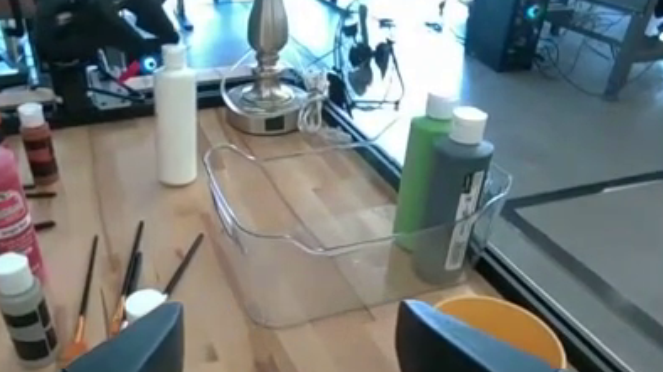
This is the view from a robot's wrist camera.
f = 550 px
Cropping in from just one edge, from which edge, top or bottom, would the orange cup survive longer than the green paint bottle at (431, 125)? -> top
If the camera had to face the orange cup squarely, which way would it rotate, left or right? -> right
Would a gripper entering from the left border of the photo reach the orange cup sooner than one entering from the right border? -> no
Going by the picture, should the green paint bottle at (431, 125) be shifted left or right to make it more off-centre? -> right
